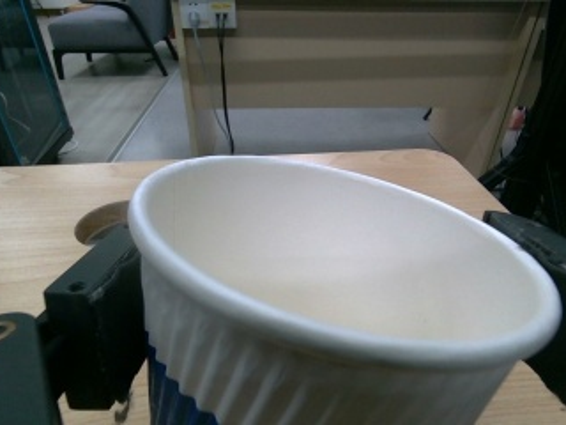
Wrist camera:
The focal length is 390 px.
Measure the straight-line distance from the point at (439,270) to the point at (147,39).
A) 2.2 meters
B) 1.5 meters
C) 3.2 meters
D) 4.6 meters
C) 3.2 meters
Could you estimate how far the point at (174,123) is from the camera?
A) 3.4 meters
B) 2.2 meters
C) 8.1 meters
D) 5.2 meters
B) 2.2 meters
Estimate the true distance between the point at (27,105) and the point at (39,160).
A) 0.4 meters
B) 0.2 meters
B) 0.2 meters
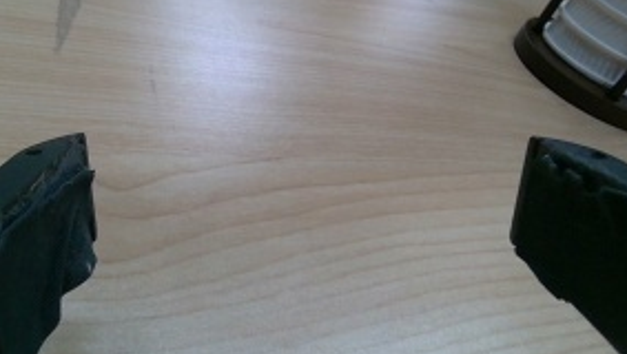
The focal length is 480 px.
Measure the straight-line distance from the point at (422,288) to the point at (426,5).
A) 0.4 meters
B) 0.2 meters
B) 0.2 meters
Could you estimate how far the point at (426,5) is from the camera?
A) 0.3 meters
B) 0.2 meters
A) 0.3 meters
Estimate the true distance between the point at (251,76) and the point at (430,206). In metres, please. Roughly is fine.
0.1 meters
